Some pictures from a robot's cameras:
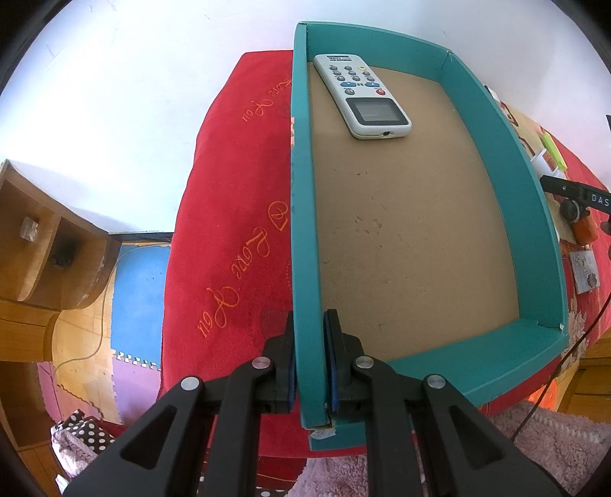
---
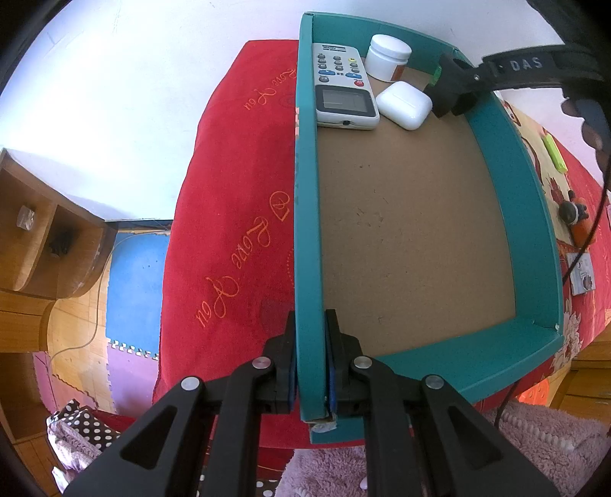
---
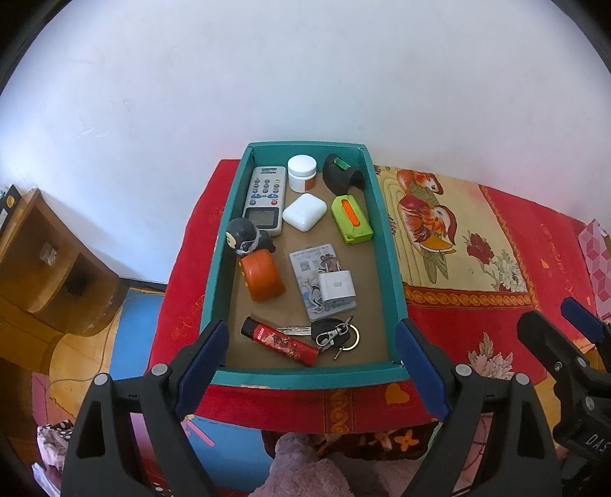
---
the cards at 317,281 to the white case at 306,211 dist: 9.2 centimetres
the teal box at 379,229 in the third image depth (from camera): 26.1 centimetres
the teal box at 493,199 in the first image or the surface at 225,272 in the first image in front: the surface at 225,272 in the first image
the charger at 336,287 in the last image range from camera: 24.2 centimetres
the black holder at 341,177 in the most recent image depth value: 31.2 centimetres
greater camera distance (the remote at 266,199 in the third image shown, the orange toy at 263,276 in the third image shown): the remote
